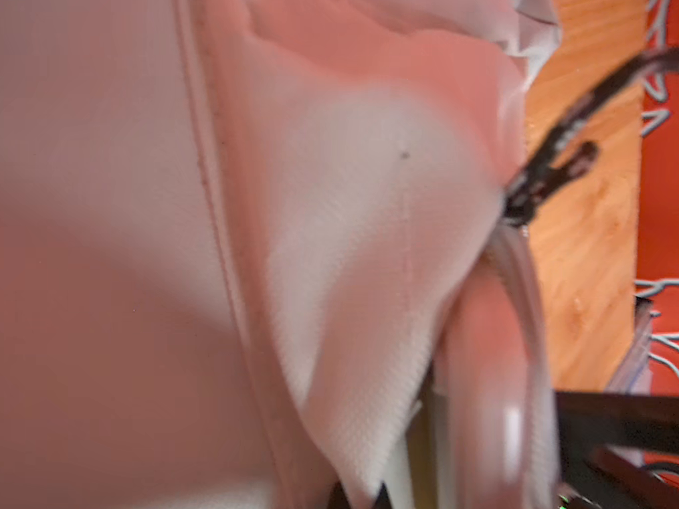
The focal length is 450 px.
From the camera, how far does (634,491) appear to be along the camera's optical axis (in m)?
0.10

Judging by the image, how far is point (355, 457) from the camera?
0.262 feet

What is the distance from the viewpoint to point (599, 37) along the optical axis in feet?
1.07

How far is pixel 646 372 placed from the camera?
0.58m

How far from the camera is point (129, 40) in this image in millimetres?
74

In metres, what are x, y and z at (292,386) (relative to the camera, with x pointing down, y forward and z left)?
(0.023, 0.086, 0.009)

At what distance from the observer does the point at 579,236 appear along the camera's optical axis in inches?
14.01

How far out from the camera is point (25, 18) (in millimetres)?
68

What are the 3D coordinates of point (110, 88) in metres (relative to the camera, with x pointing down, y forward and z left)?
(-0.025, 0.073, 0.036)

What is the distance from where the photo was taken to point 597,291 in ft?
1.32

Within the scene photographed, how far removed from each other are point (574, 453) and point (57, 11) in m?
0.13

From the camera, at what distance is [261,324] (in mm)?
93

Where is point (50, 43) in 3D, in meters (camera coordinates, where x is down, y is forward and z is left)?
(-0.030, 0.069, 0.044)
